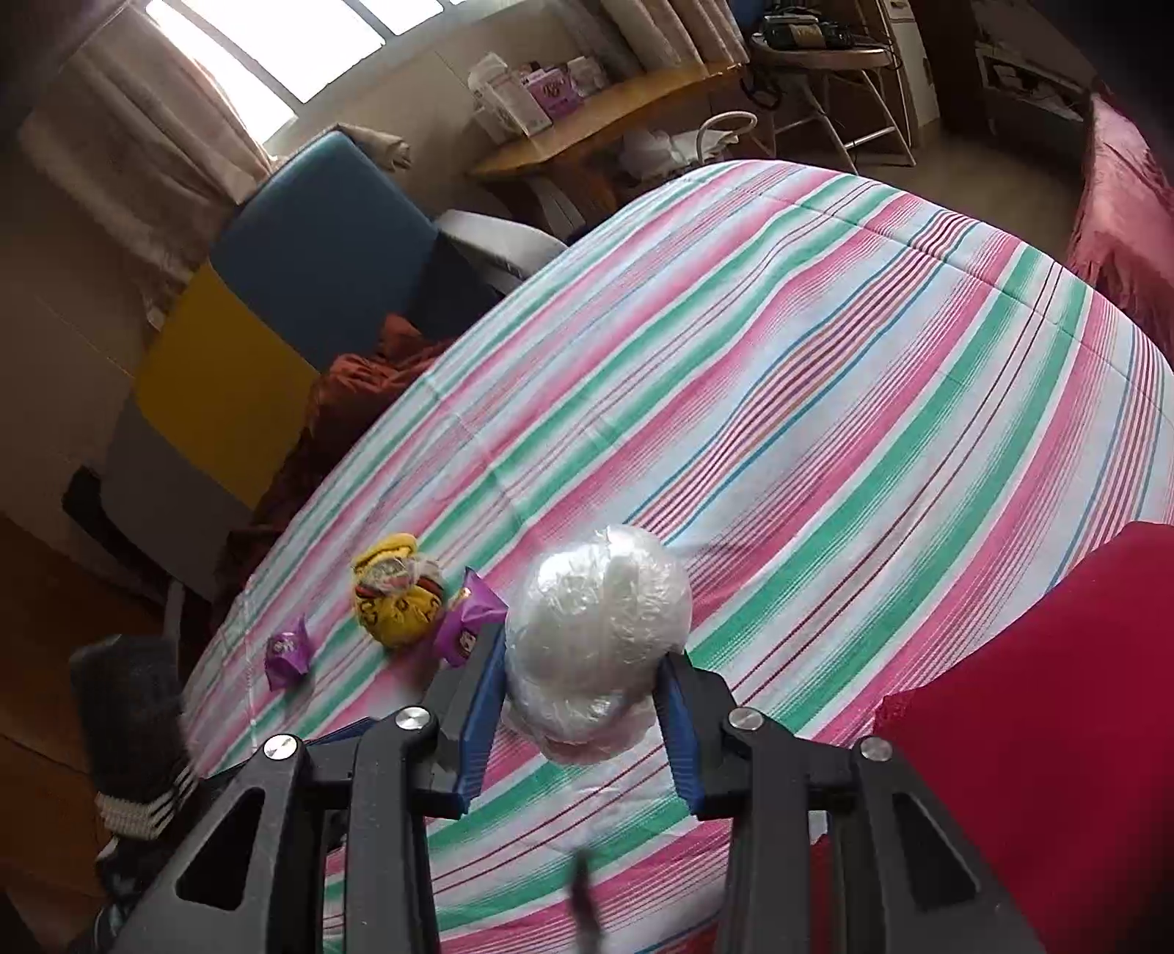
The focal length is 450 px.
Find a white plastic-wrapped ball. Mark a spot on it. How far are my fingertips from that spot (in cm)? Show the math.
Where the fingertips would meet: pixel (580, 636), depth ≈ 12.9 cm
White plastic-wrapped ball: pixel (593, 621), depth ≈ 9.5 cm
Ahead = object depth - fingertip depth = 9.5 - 12.9 = -3.4 cm
Right of the fingertips ≈ 0.2 cm
Down from the fingertips ≈ -1.3 cm
Distance = √(ahead² + right² + down²) = √((-3.4)² + 0.2² + (-1.3)²) = 3.6 cm
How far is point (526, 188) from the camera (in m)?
0.988
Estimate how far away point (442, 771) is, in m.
0.066
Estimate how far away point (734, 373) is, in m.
0.237
